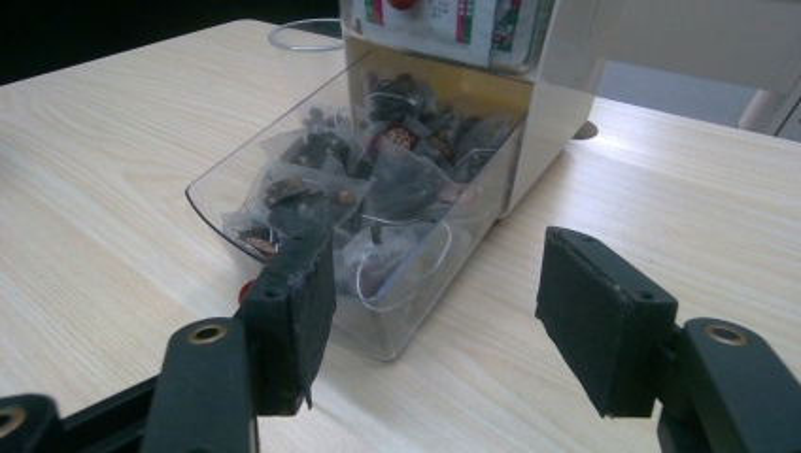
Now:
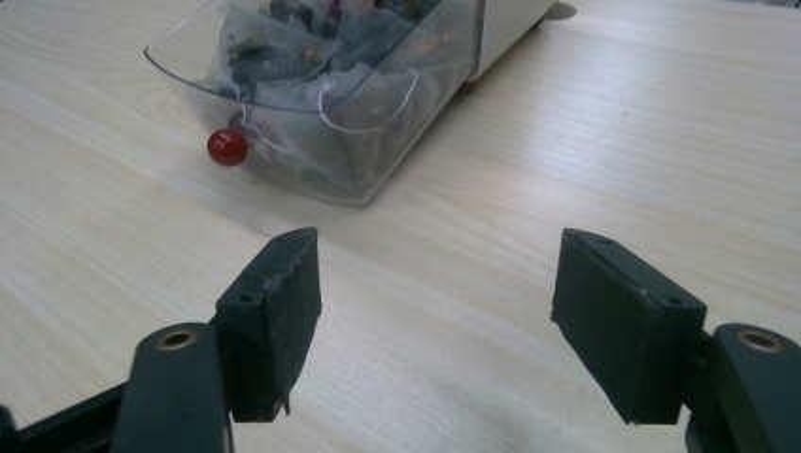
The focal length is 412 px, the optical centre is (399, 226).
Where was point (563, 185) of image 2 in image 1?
hidden
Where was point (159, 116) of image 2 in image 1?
[187, 223]
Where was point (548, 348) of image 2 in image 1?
out of view
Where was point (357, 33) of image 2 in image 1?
[393, 175]
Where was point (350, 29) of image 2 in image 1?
[385, 168]
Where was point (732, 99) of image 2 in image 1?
[757, 251]
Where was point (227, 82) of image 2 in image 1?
[261, 219]
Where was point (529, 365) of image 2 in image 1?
out of view
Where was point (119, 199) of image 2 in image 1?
[141, 325]
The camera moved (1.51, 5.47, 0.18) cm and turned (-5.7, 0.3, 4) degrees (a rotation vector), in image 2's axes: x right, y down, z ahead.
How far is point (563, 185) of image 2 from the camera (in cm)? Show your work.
Match in image 1: hidden, so can't triangulate
Depth ≈ 20.8 cm
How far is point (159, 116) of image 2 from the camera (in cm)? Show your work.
Match in image 1: (187, 223)
Lens distortion: small
Corrected for the turn = (187, 223) rotated by (5.7, -0.3, -4) degrees = (182, 197)
Shift in y = 197 - 116 = 81 px
Pixels from centre = 197 - 226 = -29 px
Depth = (focal length · move down - pixels from centre · move ahead) / shift = (412 · 5.47 - (-29) · 0.18) / 81 = (2253.64 - (-5.22)) / 81 = 2258.86 / 81 = 27.9 cm
